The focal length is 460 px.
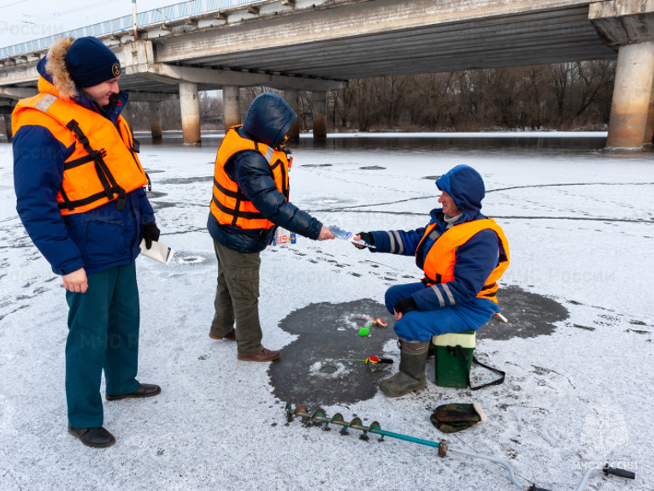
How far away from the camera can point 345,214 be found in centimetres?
722

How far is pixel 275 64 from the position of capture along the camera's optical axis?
26.6 meters

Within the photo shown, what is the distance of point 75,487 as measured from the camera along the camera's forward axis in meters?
2.00

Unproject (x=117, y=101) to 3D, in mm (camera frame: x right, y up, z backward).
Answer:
(-1057, 727, -2290)

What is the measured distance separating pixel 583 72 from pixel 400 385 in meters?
54.2

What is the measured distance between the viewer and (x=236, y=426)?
7.85 feet

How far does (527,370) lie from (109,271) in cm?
251

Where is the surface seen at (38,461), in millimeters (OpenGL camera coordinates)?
(-1371, -1024, -2137)

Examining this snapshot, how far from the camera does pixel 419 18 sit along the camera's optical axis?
17.0 m

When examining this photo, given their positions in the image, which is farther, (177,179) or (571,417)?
(177,179)

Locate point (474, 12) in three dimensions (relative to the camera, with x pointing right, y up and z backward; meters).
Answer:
(4.95, 7.87, -15.89)

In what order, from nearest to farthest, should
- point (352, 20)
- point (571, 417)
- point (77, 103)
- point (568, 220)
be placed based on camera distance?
point (77, 103), point (571, 417), point (568, 220), point (352, 20)

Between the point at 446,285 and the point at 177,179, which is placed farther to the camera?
the point at 177,179

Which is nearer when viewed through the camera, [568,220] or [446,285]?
[446,285]

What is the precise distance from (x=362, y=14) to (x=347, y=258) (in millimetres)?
15878

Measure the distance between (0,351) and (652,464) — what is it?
3.85 metres

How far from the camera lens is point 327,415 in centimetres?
249

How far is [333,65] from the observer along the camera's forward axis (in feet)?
90.3

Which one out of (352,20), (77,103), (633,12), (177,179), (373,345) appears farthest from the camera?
(352,20)

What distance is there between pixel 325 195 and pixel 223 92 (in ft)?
71.9

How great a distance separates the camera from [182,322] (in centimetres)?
358

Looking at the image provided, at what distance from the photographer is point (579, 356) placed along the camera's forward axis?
3.07 m

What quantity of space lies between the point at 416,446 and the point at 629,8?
55.8 ft
